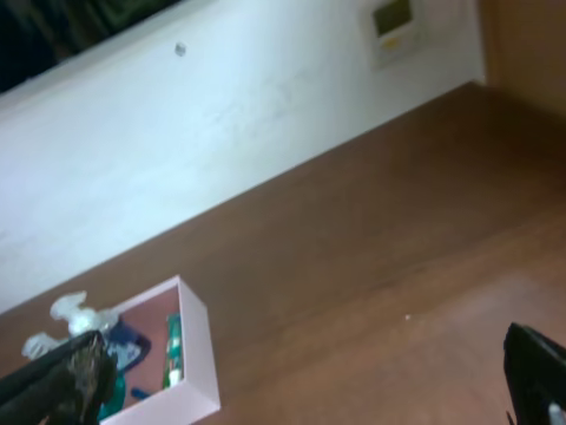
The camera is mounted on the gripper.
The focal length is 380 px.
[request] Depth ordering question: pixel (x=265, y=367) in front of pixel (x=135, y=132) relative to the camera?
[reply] yes
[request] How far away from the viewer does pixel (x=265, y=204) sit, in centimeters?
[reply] 83.1 centimeters
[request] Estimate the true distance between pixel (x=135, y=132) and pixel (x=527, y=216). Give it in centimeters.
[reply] 70.8 centimeters
